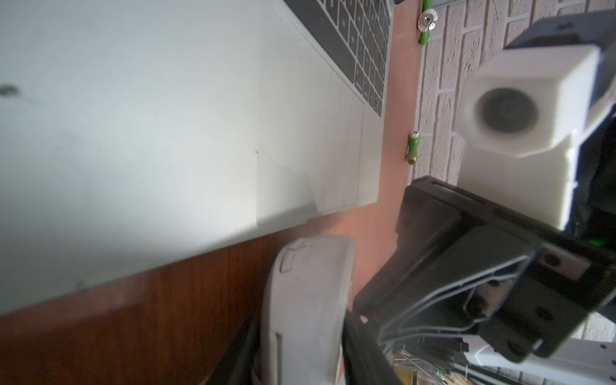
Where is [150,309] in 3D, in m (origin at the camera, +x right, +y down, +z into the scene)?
(-0.045, 0.030, 0.063)

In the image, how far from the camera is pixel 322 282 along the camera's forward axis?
0.079m

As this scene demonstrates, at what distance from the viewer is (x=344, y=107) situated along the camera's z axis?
15.6cm

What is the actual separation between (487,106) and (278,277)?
0.104 meters

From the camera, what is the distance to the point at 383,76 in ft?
0.794

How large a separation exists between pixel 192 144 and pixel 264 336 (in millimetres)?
62

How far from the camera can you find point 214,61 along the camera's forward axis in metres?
0.064

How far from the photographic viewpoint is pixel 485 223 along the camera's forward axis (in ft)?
0.355

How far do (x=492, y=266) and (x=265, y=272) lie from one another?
102 mm

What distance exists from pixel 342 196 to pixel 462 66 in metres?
0.693

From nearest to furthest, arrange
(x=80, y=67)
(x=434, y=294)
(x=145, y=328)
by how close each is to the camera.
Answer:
(x=80, y=67) < (x=145, y=328) < (x=434, y=294)

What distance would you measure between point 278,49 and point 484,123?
0.293ft

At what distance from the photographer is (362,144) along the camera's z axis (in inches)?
7.89

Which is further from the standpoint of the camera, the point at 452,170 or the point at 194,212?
the point at 452,170

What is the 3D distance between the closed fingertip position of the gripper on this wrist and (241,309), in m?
0.028

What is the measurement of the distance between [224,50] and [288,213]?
0.219 ft

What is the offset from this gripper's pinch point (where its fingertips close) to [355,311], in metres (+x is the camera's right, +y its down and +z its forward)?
(0.024, -0.002, 0.004)

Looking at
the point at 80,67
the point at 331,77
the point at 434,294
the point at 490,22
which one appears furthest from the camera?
the point at 490,22

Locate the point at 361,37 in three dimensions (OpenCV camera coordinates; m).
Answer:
(0.045, -0.118, 0.170)

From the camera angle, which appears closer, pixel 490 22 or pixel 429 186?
pixel 429 186

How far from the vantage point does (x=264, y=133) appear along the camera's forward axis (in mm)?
86

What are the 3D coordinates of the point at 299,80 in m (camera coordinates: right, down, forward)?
(-0.002, -0.053, 0.104)

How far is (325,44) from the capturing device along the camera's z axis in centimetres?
12.2

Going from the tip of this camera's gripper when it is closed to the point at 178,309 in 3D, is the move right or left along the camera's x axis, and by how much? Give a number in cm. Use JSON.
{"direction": "left", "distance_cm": 4.1}

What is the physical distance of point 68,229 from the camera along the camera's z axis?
0.043 m

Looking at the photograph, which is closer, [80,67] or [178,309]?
[80,67]

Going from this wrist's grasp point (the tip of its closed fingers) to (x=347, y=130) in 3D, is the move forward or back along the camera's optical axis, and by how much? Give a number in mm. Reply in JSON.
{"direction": "forward", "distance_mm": 72}
